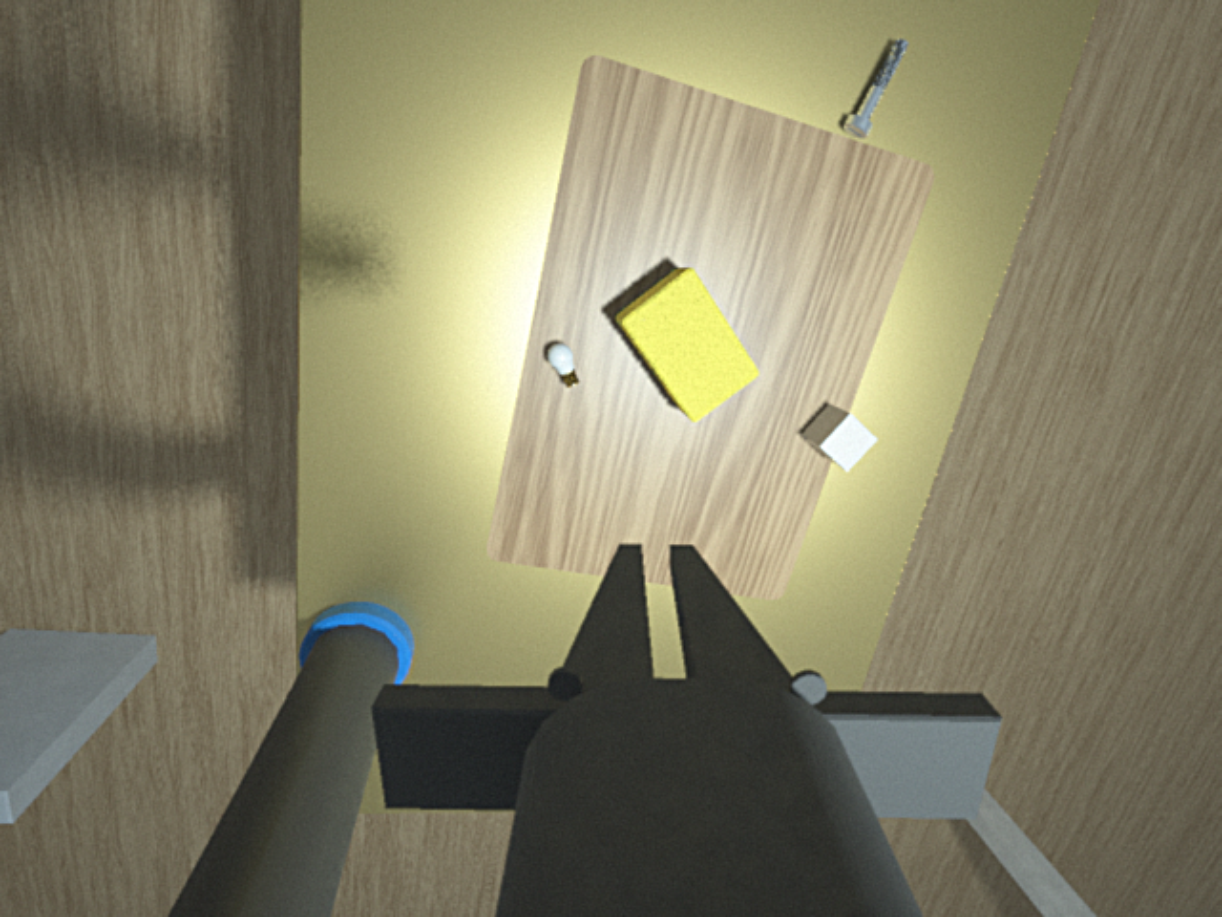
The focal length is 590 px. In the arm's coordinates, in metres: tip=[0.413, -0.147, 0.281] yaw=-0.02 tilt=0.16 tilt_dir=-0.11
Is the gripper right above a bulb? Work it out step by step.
Bulb: at (564, 363)
Spot straight below the gripper: (565, 356)
Gap right in the picture ≈ -0.001 m
Gap up in the picture ≈ -0.006 m
Picture right, in the arm's axes = (cos(yaw), sin(yaw)) = (cos(-0.02), sin(-0.02)) = (1.000, -0.020)
Picture up, in the arm's axes = (-sin(yaw), cos(yaw)) = (0.020, 1.000)
Move = gap right · picture right + gap up · picture up = -0.001 · (1.000, -0.020) + (-0.006) · (0.020, 1.000) = (-0.001, -0.006) m
New position = tip + move = (0.413, -0.147) + (-0.001, -0.006) = (0.412, -0.153) m
Length of the move = √((-0.001)² + (-0.006)²) = 0.006 m
Lined up (within 0.02 m)? 0.006 < 0.02, so yes
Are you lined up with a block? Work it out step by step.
Block: at (839, 436)
Spot straight below the gripper: (565, 356)
Gap right in the picture ≈ 0.220 m
Gap up in the picture ≈ -0.067 m
Picture right, in the arm's axes = (cos(yaw), sin(yaw)) = (cos(-0.02), sin(-0.02)) = (1.000, -0.020)
Picture up, in the arm's axes = (-sin(yaw), cos(yaw)) = (0.020, 1.000)
Move = gap right · picture right + gap up · picture up = 0.220 · (1.000, -0.020) + (-0.067) · (0.020, 1.000) = (0.219, -0.071) m
New position = tip + move = (0.413, -0.147) + (0.219, -0.071) = (0.632, -0.218) m
Length of the move = √(0.219² + (-0.071)²) = 0.230 m
Lined up (within 0.02 m)? 0.230 ≥ 0.02, so no
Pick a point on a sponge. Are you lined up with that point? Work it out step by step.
Sponge: at (688, 342)
Spot straight below the gripper: (565, 356)
Gap right in the picture ≈ 0.089 m
Gap up in the picture ≈ 0.012 m
Picture right, in the arm's axes = (cos(yaw), sin(yaw)) = (cos(-0.02), sin(-0.02)) = (1.000, -0.020)
Picture up, in the arm's axes = (-sin(yaw), cos(yaw)) = (0.020, 1.000)
Move = gap right · picture right + gap up · picture up = 0.089 · (1.000, -0.020) + 0.012 · (0.020, 1.000) = (0.089, 0.010) m
New position = tip + move = (0.413, -0.147) + (0.089, 0.010) = (0.502, -0.137) m
Length of the move = √(0.089² + 0.010²) = 0.090 m
Lined up (within 0.02 m)? 0.090 ≥ 0.02, so no
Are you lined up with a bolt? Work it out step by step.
Bolt: at (875, 92)
Spot straight below the gripper: (565, 356)
Gap right in the picture ≈ 0.225 m
Gap up in the picture ≈ 0.184 m
Picture right, in the arm's axes = (cos(yaw), sin(yaw)) = (cos(-0.02), sin(-0.02)) = (1.000, -0.020)
Picture up, in the arm's axes = (-sin(yaw), cos(yaw)) = (0.020, 1.000)
Move = gap right · picture right + gap up · picture up = 0.225 · (1.000, -0.020) + 0.184 · (0.020, 1.000) = (0.229, 0.179) m
New position = tip + move = (0.413, -0.147) + (0.229, 0.179) = (0.642, 0.032) m
Length of the move = √(0.229² + 0.179²) = 0.291 m
Lined up (within 0.02 m)? 0.291 ≥ 0.02, so no
